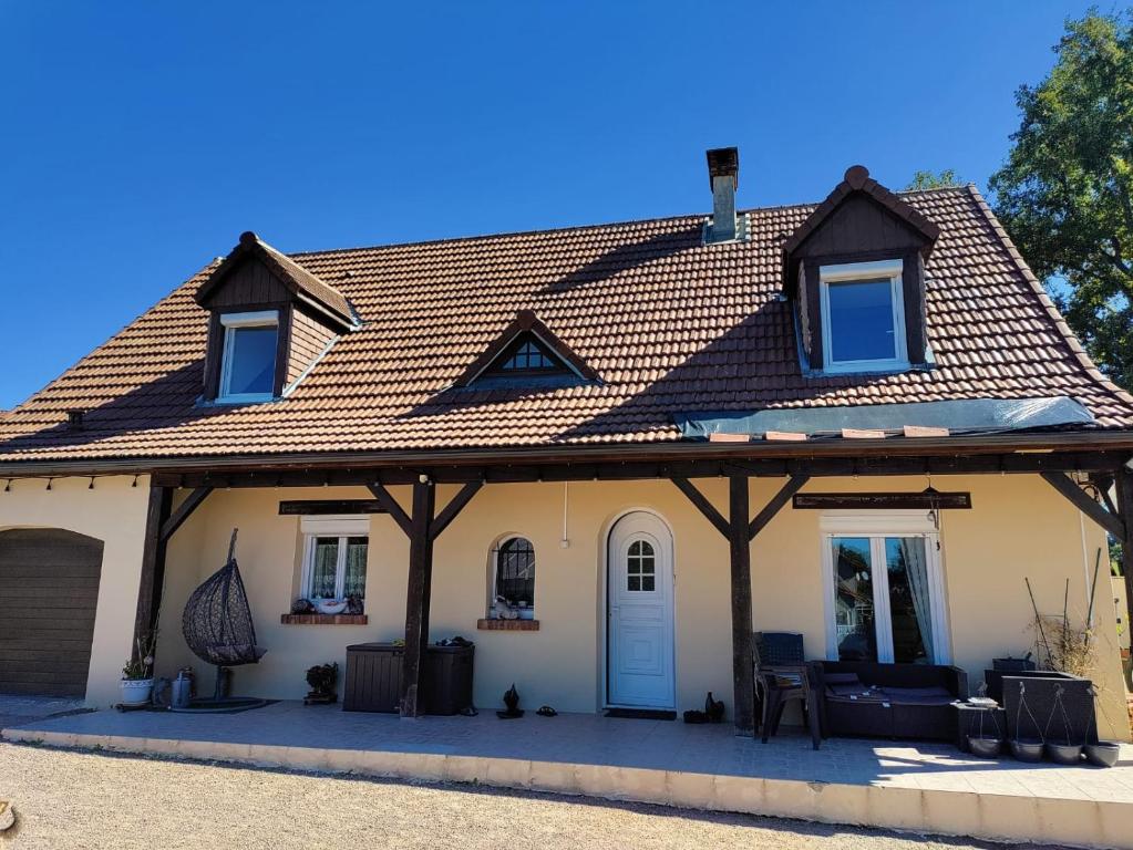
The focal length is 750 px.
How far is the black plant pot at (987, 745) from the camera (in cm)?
646.1
